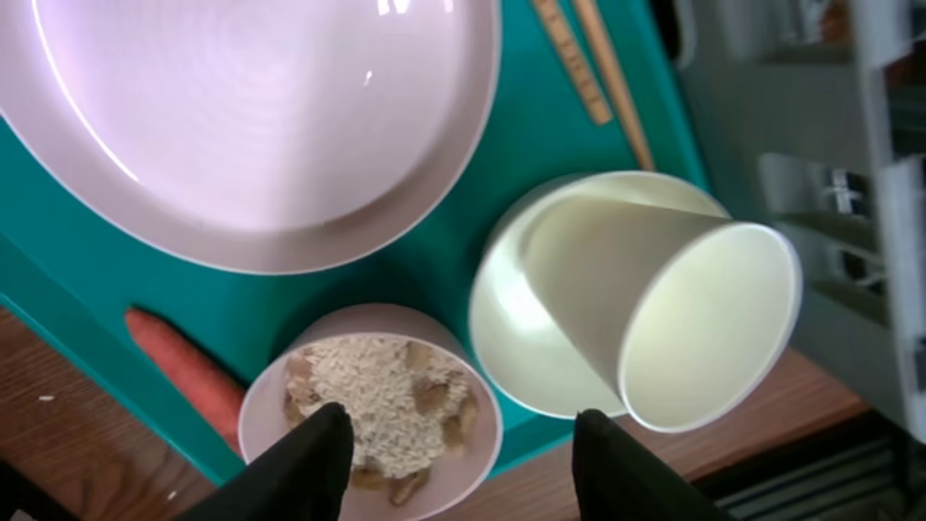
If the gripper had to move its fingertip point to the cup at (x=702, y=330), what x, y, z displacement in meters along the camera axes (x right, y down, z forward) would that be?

(0.089, -0.008, 0.078)

